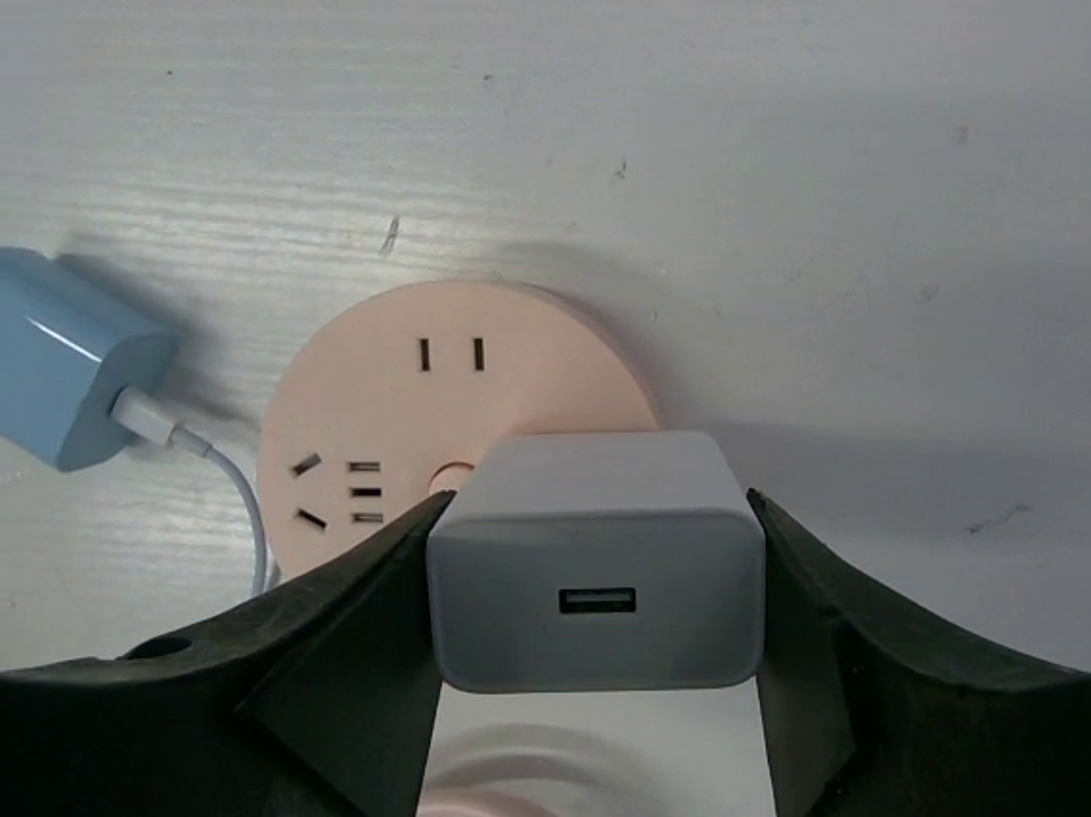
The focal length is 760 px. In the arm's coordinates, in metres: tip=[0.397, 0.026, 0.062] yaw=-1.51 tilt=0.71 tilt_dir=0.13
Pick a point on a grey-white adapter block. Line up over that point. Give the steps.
Grey-white adapter block: at (598, 561)
Spot straight below the gripper: (601, 512)
Offset right in the picture ~ 0.003 m
Offset up in the picture ~ 0.003 m
Picture right, in the arm's axes = (cos(yaw), sin(yaw)) = (cos(-1.51), sin(-1.51)) = (0.061, -0.998)
Picture up, in the arm's axes = (-sin(yaw), cos(yaw)) = (0.998, 0.061)
Move = offset right * picture right + offset up * picture up = 0.003 * (0.061, -0.998) + 0.003 * (0.998, 0.061) = (0.003, -0.003) m
Goal = tip + move = (0.397, 0.026) + (0.003, -0.003) = (0.400, 0.023) m
Distance to move = sqrt(0.003**2 + (-0.003)**2) = 0.004 m
Already lined up (within 0.02 m)? 0.004 < 0.02, so yes
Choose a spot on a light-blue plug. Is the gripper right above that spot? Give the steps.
Light-blue plug: at (73, 345)
Spot straight below the gripper: (601, 512)
Offset right in the picture ~ -0.129 m
Offset up in the picture ~ 0.031 m
Picture right, in the arm's axes = (cos(yaw), sin(yaw)) = (cos(-1.51), sin(-1.51)) = (0.061, -0.998)
Picture up, in the arm's axes = (-sin(yaw), cos(yaw)) = (0.998, 0.061)
Move = offset right * picture right + offset up * picture up = -0.129 * (0.061, -0.998) + 0.031 * (0.998, 0.061) = (0.023, 0.131) m
Goal = tip + move = (0.397, 0.026) + (0.023, 0.131) = (0.420, 0.157) m
Distance to move = sqrt(0.023**2 + 0.131**2) = 0.133 m
Lined up (within 0.02 m)? 0.133 >= 0.02, so no
